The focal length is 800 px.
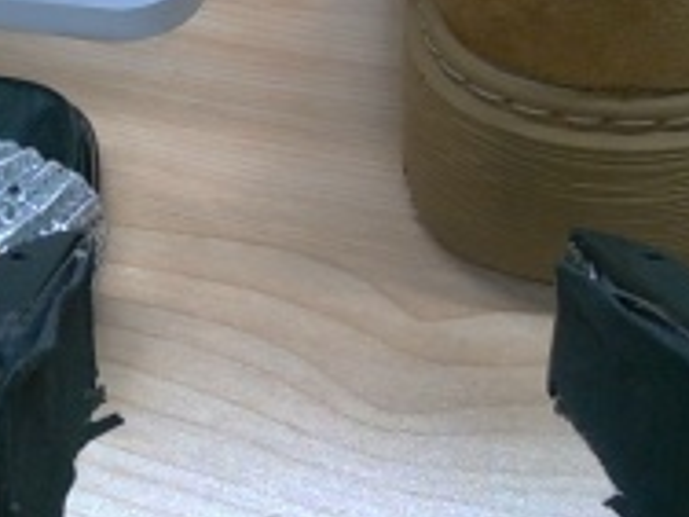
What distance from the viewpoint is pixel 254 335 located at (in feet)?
0.615

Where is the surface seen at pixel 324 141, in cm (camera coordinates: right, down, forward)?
(-0.6, -3.3, 22.6)

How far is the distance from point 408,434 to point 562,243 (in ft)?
0.172

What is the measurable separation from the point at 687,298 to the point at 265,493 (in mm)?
104

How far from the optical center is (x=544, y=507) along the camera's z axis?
0.162m

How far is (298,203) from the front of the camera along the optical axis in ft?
0.696

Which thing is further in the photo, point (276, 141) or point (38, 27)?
point (38, 27)

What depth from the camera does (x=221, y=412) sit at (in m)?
0.176

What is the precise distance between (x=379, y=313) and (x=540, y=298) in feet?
0.123

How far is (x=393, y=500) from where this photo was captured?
0.536ft

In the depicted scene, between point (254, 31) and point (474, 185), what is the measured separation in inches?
4.51

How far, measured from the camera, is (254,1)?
26.8 cm

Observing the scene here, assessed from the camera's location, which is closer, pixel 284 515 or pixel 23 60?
pixel 284 515

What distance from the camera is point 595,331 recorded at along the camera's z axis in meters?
0.095

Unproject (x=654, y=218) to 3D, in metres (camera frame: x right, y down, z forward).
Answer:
(0.063, -0.008, 0.172)

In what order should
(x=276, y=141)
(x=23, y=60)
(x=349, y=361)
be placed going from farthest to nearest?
(x=23, y=60)
(x=276, y=141)
(x=349, y=361)

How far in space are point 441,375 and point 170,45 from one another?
145mm

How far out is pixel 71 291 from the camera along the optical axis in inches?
3.41

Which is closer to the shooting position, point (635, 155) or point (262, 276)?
point (635, 155)

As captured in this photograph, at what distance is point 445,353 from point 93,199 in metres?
0.085

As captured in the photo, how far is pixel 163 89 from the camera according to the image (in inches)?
9.54

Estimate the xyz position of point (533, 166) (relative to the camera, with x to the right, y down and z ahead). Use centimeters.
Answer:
(3.8, -1.9, 16.7)

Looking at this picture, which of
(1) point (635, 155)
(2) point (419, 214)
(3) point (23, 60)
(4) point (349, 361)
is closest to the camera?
(1) point (635, 155)
